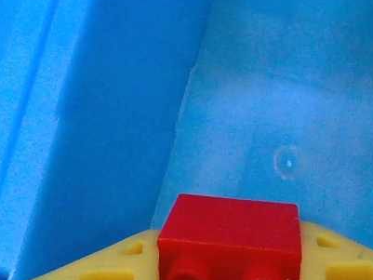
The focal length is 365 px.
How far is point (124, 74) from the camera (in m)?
0.122
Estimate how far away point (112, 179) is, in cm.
13.3
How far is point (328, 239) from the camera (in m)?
0.082
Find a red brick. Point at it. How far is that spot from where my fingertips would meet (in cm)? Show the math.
Where the fingertips would meet: pixel (226, 248), depth ≈ 9.3 cm
Red brick: pixel (229, 241), depth ≈ 7.3 cm
Ahead = object depth − fingertip depth = 7.3 − 9.3 = -2.0 cm
Right of the fingertips ≈ 0.0 cm
Down from the fingertips ≈ -0.9 cm
Straight-line distance = √(ahead² + right² + down²) = √((-2.0)² + 0.0² + (-0.9)²) = 2.2 cm
